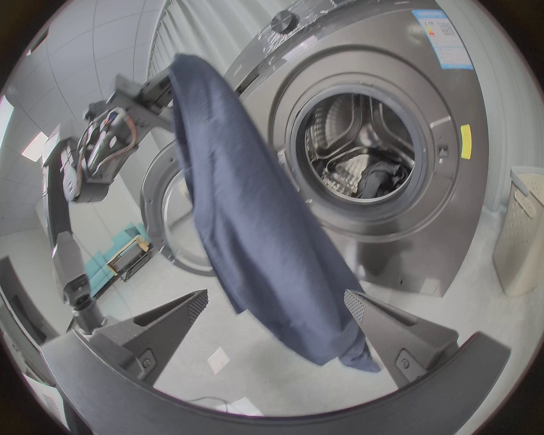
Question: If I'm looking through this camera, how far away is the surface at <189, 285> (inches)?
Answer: 38.2

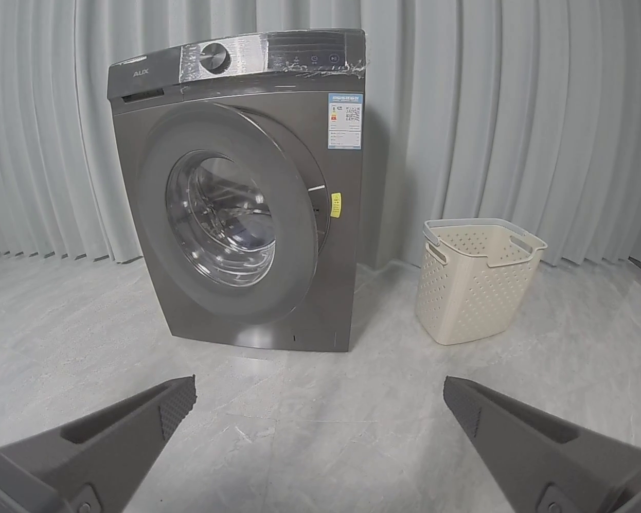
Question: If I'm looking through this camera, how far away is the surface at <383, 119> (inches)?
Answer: 37.5

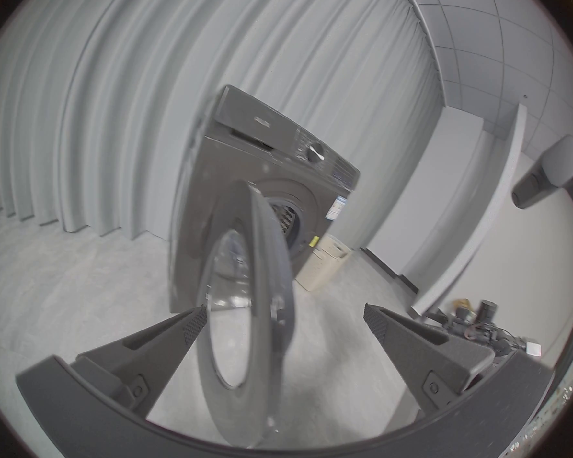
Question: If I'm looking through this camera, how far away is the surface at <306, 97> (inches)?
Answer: 32.9

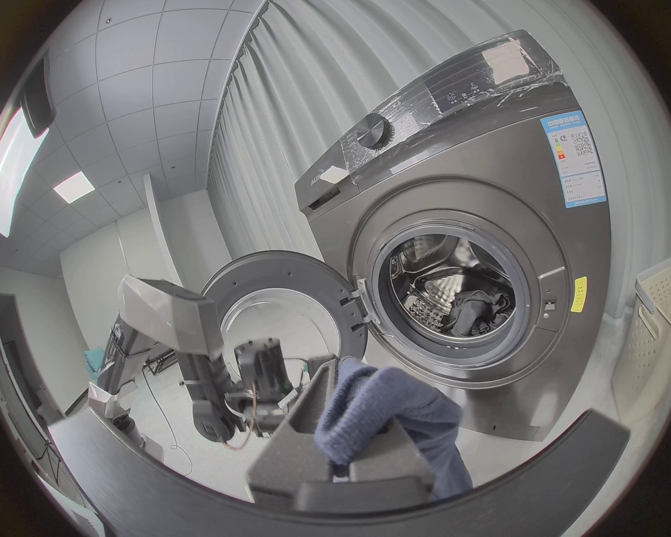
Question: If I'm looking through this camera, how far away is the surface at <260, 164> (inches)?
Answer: 61.6

